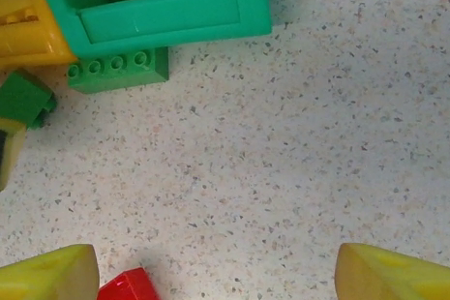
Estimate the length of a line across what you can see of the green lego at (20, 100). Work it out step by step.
Real size ≈ 3.6 cm
Endpoints: (1, 87), (45, 117)
Apparent size = sqrt((45 - 1)^2 + (117 - 87)^2) = 53 px
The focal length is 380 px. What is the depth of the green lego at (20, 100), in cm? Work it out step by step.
Distance = focal length * real size / apparent size = 380 * 3.6 / 53 = 25.8 cm
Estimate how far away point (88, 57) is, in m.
0.231
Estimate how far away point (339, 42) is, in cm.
21.2
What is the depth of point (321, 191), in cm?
19.9
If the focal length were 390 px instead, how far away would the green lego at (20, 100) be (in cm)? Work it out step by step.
Distance = focal length * real size / apparent size = 390 * 3.6 / 53 = 26.5 cm
